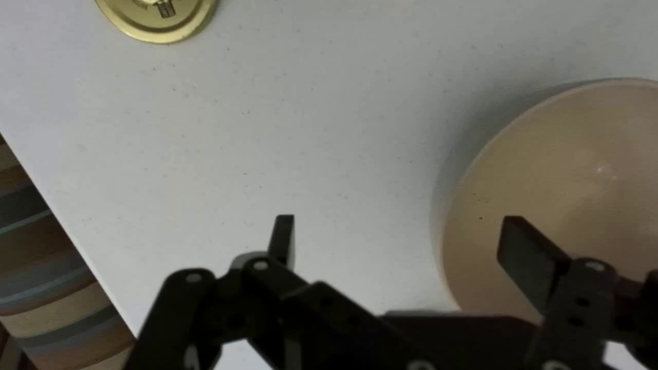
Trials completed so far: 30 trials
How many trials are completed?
30 trials

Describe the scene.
A black two-fingered gripper reaches over a pale, lightly speckled surface with a cream bowl on the right. A round gold-coloured object is partly visible at the top left. Brown, grey and tan stripes show past the surface's edge at the lower left.

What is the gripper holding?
Nothing is held between its open fingers.

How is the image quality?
The image is rather dim and slightly soft, but the main shapes are clear.

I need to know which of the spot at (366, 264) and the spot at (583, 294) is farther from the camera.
That's the spot at (366, 264).

